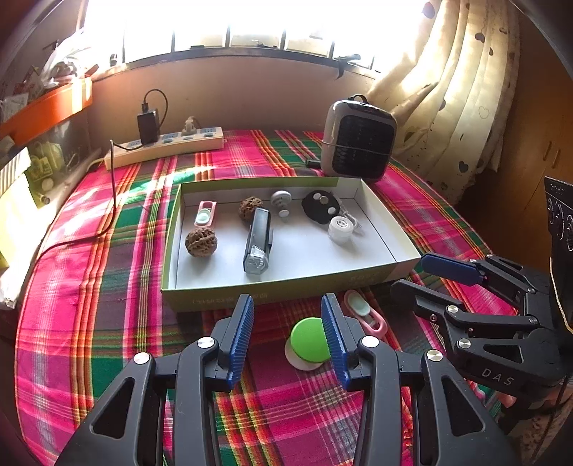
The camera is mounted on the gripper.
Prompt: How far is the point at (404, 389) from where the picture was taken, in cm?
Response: 13.8 cm.

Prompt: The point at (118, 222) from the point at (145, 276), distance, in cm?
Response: 10.8 cm.

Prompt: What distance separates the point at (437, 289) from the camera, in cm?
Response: 21.9 cm.

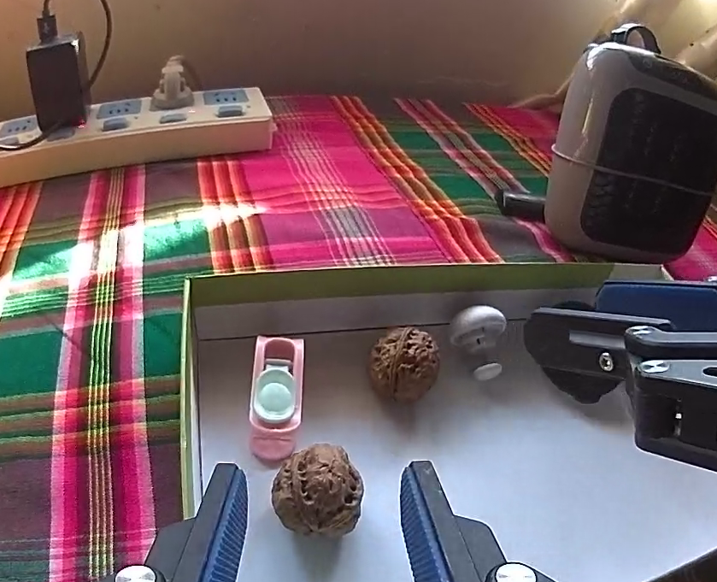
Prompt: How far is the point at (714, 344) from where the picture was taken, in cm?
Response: 10.4 cm.

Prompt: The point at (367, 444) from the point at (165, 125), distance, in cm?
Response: 26.4 cm.

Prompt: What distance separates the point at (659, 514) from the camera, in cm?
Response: 17.8 cm.

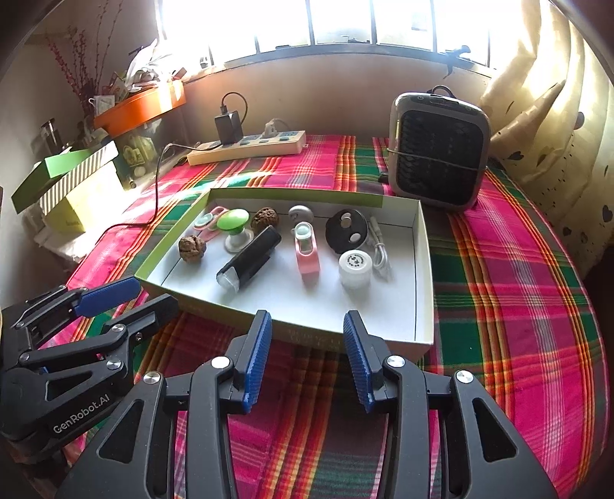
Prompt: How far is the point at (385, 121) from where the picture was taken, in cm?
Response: 45.5 cm.

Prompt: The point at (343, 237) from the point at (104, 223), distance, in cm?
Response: 46.0 cm.

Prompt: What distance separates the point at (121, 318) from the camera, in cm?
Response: 9.6 cm.

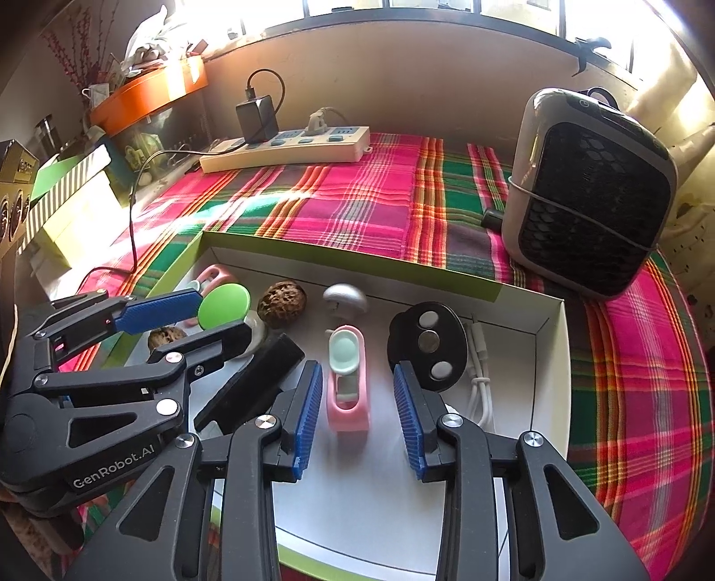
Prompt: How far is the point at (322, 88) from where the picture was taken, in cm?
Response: 37.3 cm.

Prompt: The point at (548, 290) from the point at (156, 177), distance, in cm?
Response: 61.8 cm.

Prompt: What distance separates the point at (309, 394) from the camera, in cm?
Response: 9.6 cm.

